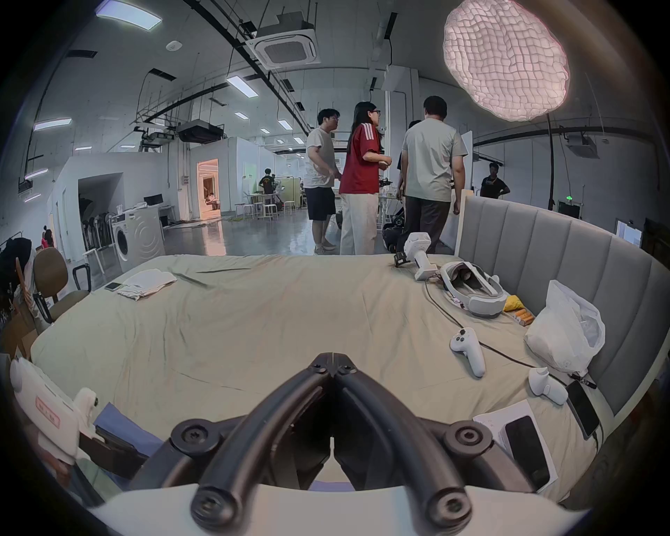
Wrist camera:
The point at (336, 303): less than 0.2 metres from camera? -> nope
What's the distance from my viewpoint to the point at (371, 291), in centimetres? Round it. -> The point at (371, 291) sits about 64 centimetres away.
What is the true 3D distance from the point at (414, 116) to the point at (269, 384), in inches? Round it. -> They're about 260 inches apart.
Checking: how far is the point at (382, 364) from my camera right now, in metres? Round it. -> About 0.36 metres.
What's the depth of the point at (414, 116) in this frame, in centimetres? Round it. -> Estimated at 435 centimetres.
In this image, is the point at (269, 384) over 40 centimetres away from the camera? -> nope
